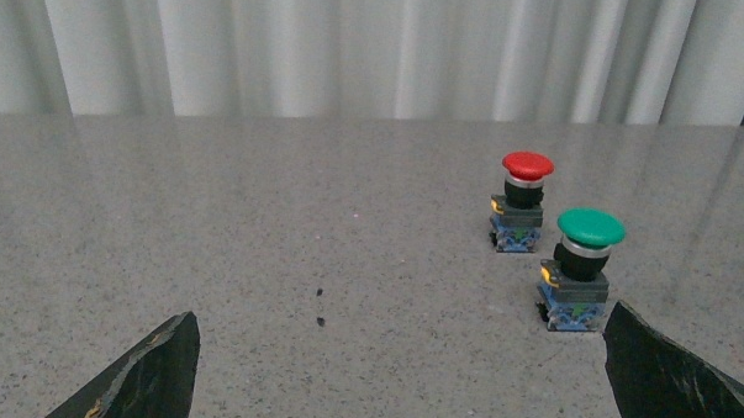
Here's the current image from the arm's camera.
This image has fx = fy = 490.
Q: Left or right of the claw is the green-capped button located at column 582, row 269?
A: right
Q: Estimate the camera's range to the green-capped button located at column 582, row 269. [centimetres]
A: 29.7 cm
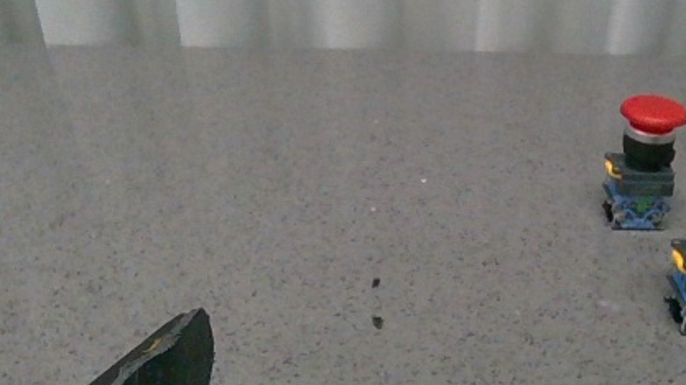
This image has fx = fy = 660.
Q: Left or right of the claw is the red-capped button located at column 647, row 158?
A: right
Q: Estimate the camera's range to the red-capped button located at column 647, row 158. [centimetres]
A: 37.6 cm
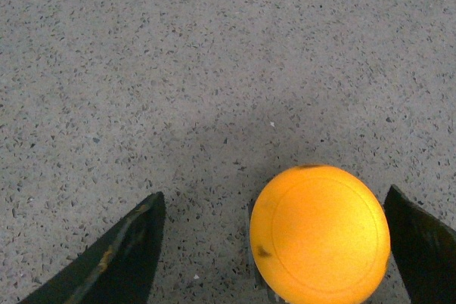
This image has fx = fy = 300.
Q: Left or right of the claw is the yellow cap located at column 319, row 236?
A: right
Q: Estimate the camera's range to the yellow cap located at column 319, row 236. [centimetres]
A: 7.6 cm
